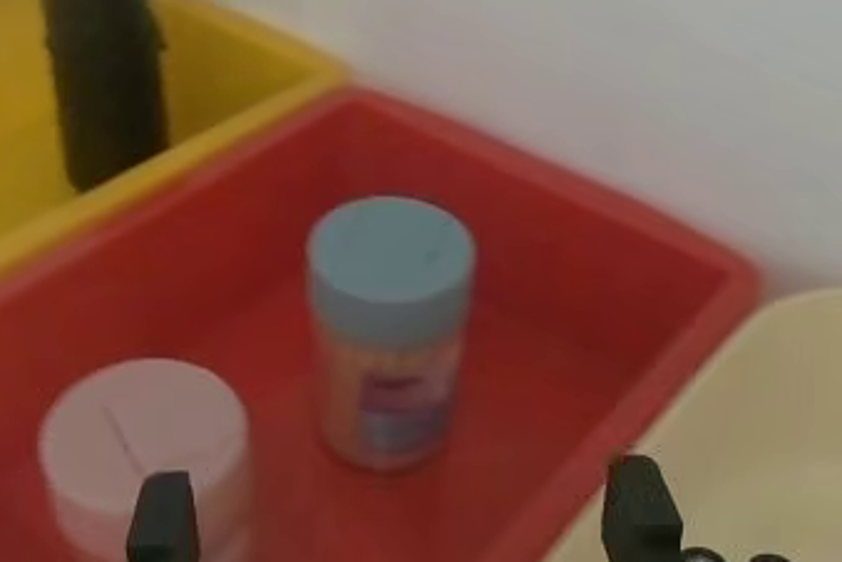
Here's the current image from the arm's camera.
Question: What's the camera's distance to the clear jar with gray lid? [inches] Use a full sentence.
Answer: The depth of the clear jar with gray lid is 11.0 inches.

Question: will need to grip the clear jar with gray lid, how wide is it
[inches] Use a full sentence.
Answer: Width-wise, the clear jar with gray lid comes in at 1.7 inches.

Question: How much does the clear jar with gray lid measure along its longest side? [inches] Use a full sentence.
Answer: End to end, the clear jar with gray lid spans about 3.5 inches.

